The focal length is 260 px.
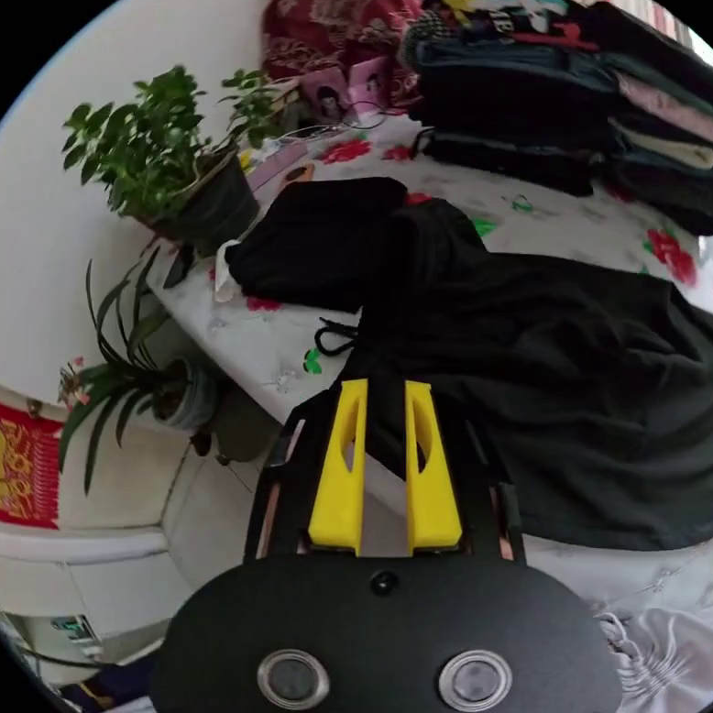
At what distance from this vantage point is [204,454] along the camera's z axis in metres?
1.086

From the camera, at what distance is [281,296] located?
0.377 metres

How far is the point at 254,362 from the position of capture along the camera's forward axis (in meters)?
0.361

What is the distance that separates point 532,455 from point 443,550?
20.5 cm

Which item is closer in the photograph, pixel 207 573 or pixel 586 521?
pixel 586 521

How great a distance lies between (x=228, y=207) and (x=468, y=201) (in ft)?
1.411

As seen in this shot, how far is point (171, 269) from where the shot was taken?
1.840ft

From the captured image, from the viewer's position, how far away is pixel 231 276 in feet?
1.264

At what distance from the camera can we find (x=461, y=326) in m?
0.265

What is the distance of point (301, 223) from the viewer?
1.356 ft

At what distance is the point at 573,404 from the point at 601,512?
0.120 m

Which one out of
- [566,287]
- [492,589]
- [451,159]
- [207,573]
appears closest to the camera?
[492,589]

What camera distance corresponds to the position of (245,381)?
0.364 metres

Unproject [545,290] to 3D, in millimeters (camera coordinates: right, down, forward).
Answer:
(213, -82, 239)

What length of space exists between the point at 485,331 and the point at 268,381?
27.8cm

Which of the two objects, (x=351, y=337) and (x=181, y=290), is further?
(x=181, y=290)

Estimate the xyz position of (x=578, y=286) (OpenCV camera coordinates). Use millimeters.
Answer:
(267, -95, 235)

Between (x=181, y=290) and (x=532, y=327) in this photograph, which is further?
(x=181, y=290)

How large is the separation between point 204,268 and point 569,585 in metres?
0.801

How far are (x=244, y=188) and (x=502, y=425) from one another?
0.588 m

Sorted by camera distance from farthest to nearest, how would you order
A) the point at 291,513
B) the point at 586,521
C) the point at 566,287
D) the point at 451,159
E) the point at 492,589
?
the point at 451,159 > the point at 566,287 > the point at 586,521 > the point at 291,513 > the point at 492,589

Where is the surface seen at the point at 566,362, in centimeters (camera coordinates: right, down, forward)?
(21.7, 0.1, 21.0)

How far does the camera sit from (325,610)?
0.118 feet
